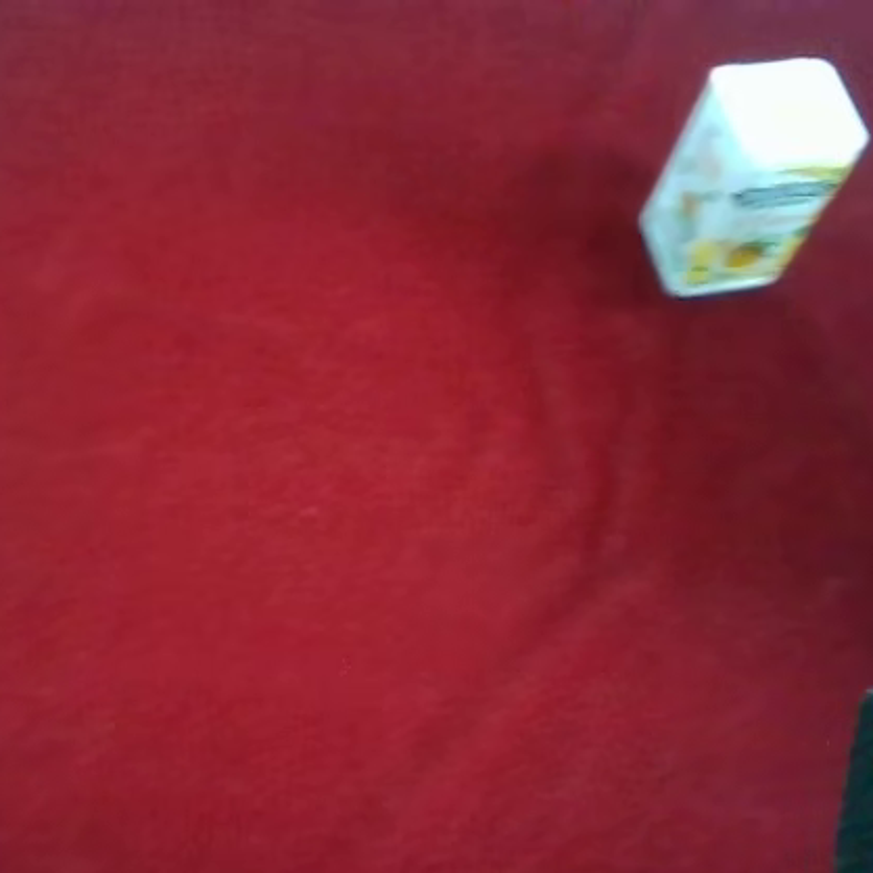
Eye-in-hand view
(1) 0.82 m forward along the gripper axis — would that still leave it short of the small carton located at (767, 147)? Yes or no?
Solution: No.
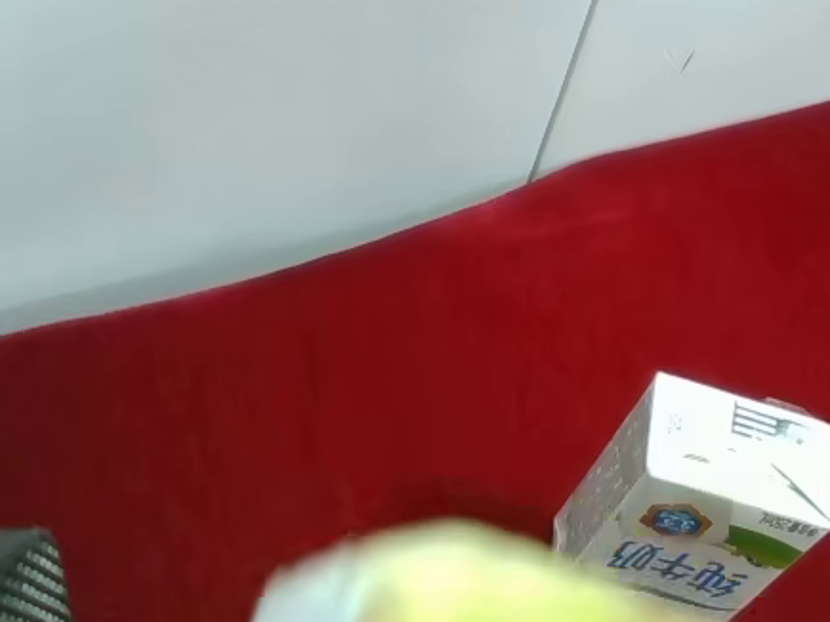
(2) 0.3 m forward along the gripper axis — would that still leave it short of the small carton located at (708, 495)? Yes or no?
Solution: No.
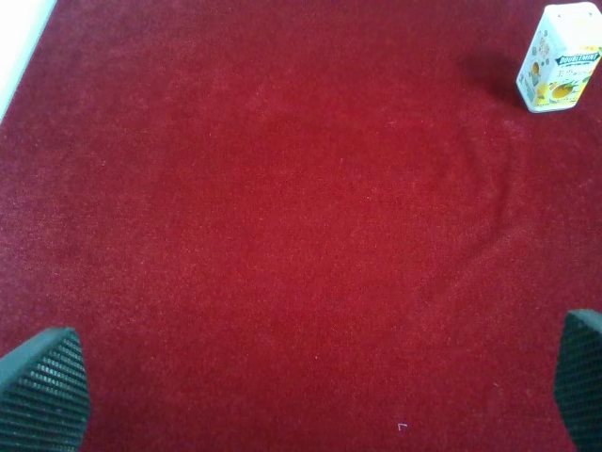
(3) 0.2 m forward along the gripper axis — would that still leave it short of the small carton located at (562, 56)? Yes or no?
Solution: Yes.
